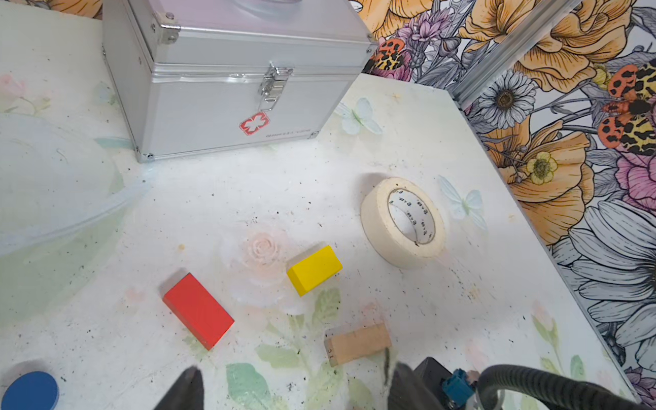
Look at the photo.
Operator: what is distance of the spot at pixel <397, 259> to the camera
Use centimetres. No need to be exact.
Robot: 46cm
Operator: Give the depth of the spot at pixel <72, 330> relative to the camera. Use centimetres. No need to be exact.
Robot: 26cm
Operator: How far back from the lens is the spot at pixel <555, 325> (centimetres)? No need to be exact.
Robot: 59cm
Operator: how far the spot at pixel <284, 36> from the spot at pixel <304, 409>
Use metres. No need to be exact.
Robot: 0.32m
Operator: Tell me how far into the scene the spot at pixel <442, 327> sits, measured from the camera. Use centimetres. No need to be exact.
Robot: 46cm
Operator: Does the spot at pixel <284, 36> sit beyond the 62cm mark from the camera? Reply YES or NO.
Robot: NO
